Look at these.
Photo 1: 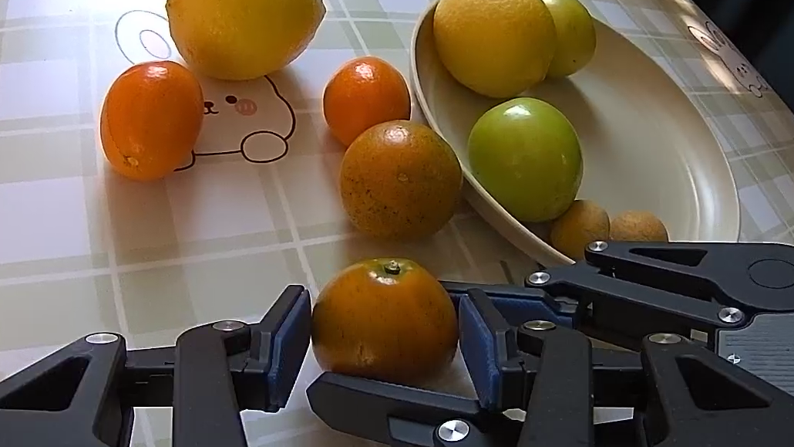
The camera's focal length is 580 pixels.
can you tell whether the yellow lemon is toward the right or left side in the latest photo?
left
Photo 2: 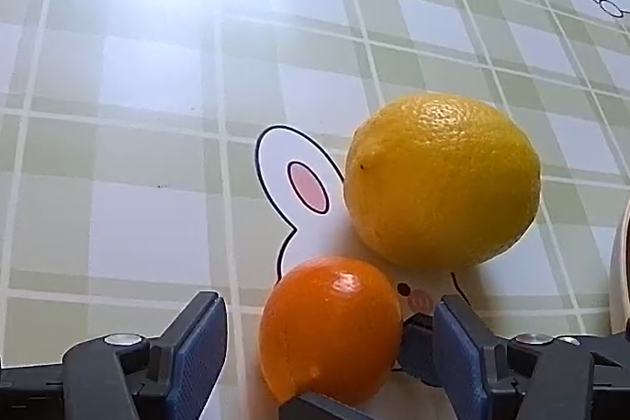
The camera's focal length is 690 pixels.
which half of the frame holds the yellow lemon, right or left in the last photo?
right
